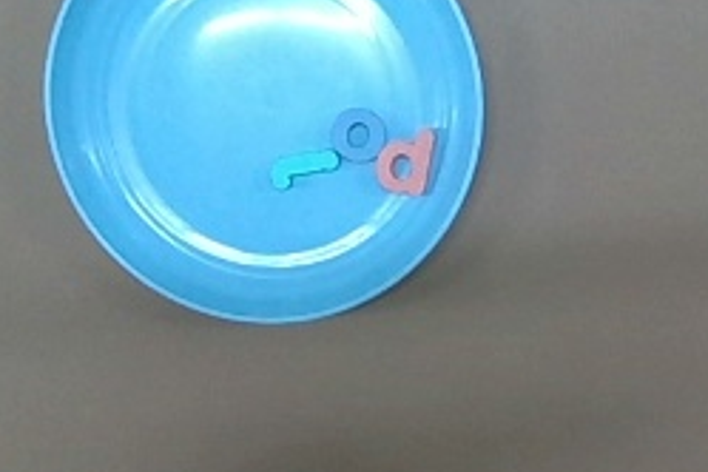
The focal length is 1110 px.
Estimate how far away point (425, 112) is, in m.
0.518
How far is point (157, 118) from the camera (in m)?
0.518
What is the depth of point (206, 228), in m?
0.530
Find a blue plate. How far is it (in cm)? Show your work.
Position in the image: (265, 83)
Endpoints: (46, 102), (481, 102)
Apparent span = 481 - 46 = 435 px
True span ≈ 19.7 cm
Distance from the camera = focal length * true span / apparent span = 1110 * 19.7 / 435 = 50.3 cm
